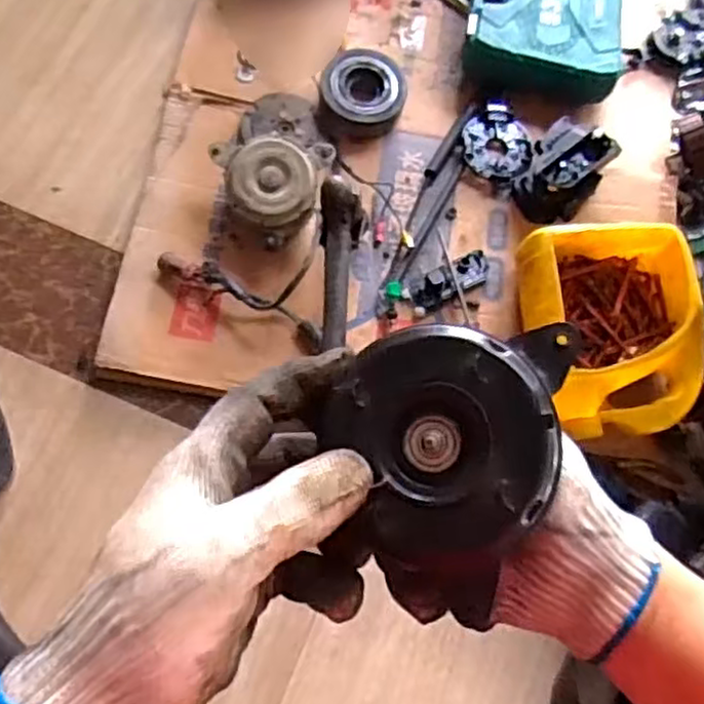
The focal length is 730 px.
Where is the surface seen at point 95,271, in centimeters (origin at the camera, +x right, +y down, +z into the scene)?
(-29.0, -9.1, 82.2)

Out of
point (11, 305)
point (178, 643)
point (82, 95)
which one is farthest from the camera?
point (82, 95)

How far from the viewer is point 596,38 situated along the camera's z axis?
90.2cm

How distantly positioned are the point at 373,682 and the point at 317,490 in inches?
20.85

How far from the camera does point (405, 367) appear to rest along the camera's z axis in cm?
28.3

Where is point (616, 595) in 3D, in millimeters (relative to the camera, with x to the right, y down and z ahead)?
(112, 104, 308)

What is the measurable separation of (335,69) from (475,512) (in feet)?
2.389

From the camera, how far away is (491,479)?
268 millimetres

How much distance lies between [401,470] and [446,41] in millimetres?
815

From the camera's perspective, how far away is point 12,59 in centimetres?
90.7

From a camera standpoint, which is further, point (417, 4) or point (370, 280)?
point (417, 4)

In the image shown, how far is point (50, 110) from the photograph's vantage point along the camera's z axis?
88.6cm

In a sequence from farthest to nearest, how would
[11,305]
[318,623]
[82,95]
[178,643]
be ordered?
[82,95] → [11,305] → [318,623] → [178,643]

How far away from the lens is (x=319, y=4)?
3.061 ft

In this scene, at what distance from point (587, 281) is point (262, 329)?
1.217 feet

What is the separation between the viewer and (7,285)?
0.808 meters

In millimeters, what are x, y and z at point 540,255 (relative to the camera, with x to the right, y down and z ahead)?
(197, -102, 761)

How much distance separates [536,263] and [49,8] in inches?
27.57

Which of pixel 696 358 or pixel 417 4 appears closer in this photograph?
pixel 696 358

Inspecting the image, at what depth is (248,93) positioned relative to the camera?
35.19 inches

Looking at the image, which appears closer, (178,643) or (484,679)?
(178,643)

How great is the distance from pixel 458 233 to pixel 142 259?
0.366 meters

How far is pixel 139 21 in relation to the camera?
92.6cm
